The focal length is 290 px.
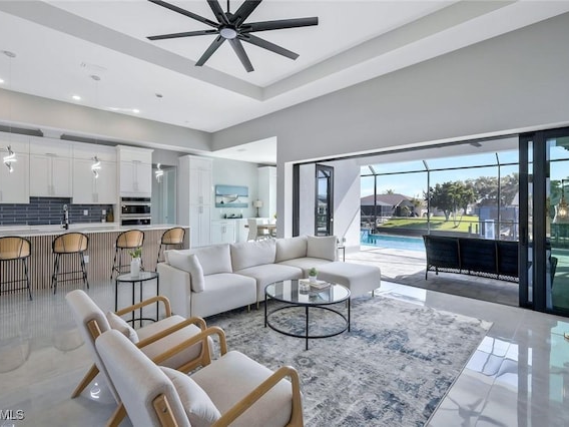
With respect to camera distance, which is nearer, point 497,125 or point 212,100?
point 497,125

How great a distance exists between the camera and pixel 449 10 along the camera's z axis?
3.52m

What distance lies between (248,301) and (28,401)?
7.04 ft

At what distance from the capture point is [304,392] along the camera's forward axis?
2.11 metres

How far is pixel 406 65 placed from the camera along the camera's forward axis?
4.54m

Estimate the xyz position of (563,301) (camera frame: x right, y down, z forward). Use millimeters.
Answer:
(3336, 1050, 3642)

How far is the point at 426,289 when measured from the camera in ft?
16.0

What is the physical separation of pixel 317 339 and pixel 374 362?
614mm

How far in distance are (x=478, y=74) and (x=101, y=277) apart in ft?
22.3

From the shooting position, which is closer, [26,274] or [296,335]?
[296,335]

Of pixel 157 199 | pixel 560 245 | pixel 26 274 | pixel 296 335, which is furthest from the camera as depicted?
pixel 157 199

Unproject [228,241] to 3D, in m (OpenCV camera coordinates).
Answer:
(-1.83, 0.90, 9.58)

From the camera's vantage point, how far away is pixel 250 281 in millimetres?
3713

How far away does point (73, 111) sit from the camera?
5.95 metres

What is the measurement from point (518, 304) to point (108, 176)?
8.12 m

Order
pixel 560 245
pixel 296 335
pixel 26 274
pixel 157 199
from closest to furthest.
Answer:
pixel 296 335
pixel 560 245
pixel 26 274
pixel 157 199

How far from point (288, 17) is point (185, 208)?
607 cm

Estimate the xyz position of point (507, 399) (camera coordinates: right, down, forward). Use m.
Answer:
(1.57, 1.31, 2.13)

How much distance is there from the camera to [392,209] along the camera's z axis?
10422 mm

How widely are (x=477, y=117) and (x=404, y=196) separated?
6.36 m

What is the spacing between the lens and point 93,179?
6.64 metres

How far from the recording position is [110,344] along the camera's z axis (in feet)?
3.74
